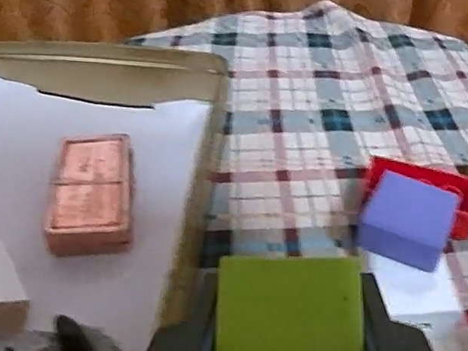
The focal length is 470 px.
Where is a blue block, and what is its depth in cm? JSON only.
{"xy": [408, 215], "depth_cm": 20.1}
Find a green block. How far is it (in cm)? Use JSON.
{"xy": [290, 325], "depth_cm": 9.5}
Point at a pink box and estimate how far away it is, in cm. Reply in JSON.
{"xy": [87, 219], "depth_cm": 20.7}
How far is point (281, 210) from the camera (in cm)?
25.6
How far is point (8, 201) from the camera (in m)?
0.226
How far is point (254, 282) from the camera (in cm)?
10.0
